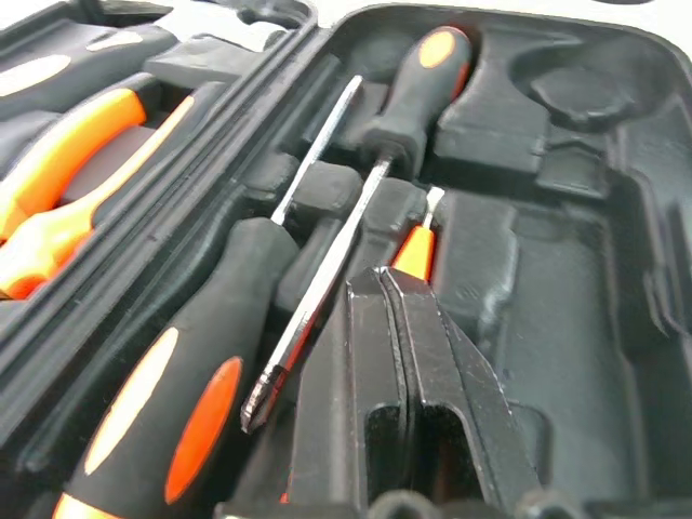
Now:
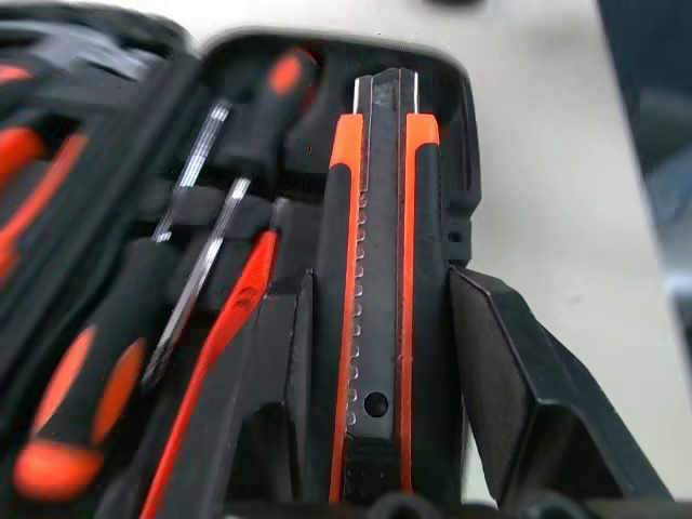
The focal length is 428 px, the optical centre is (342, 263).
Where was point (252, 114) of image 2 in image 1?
[394, 91]
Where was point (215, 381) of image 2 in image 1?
on the gripper
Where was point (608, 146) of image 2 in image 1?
out of view
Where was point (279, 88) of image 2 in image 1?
[427, 63]
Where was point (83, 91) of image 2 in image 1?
[200, 59]
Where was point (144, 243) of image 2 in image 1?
[254, 223]
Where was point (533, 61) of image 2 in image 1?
out of view
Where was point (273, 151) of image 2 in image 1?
[422, 133]
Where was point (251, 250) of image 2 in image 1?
[398, 249]
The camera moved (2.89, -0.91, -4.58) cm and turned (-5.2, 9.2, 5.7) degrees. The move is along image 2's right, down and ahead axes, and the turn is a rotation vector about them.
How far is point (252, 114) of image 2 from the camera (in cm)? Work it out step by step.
Same point in image 1: (394, 91)
Lens distortion: small
With the camera's turn undone = (394, 91) rotated by (5.2, -9.2, -5.7) degrees = (306, 44)
Parallax in y = 44 - 114 = -70 px
Pixels from centre = 44 - 263 = -219 px
Depth = (focal length * move down - pixels from centre * move ahead) / parallax = (428 * (-0.91) - (-219) * (-4.58)) / (-70) = (-389.48 - 1003.02) / (-70) = -1392.5 / (-70) = 19.9 cm
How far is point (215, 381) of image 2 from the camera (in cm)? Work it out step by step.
Same point in image 1: it moves with the camera, so can't triangulate
Depth by eye ≈ 6.6 cm
